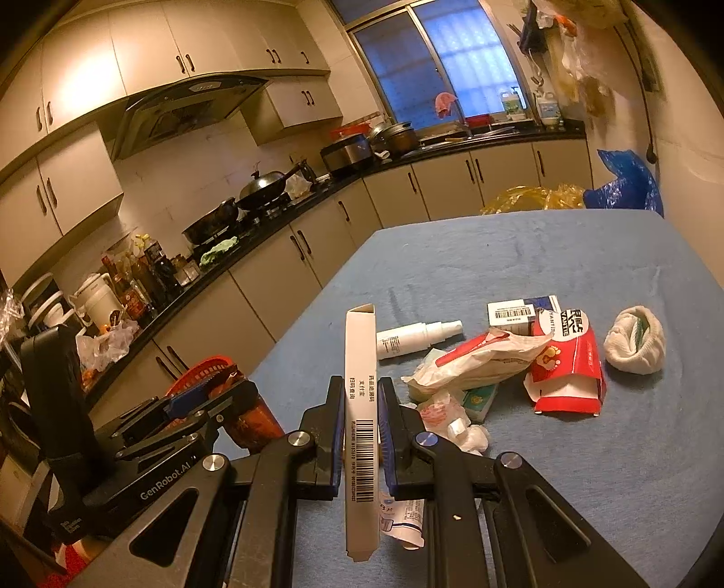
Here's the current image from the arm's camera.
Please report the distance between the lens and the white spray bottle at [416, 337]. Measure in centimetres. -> 28.6 cm
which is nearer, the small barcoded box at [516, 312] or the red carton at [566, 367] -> The red carton
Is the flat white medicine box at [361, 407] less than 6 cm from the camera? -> No
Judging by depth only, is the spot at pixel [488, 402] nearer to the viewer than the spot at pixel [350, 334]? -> No
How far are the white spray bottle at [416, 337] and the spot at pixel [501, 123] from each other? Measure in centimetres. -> 198.8 cm
